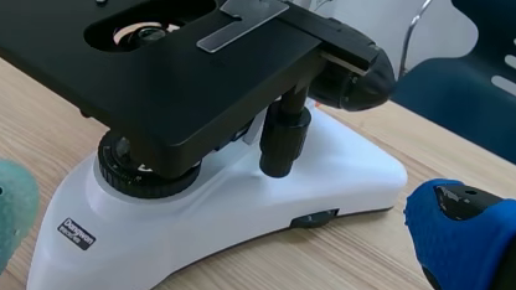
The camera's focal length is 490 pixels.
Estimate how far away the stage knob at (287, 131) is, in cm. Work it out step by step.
Physical span ≈ 2.6 cm
Opposite edges: (263, 125), (305, 136)
Span in pixels = √((305 − 263)² + (136 − 125)²) = 43 px
Depth = focal length × physical span ÷ span in pixels = 490 × 2.6 ÷ 43 = 29.6 cm
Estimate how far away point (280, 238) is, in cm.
38.3
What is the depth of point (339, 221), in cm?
40.5
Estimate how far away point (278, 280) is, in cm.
35.6
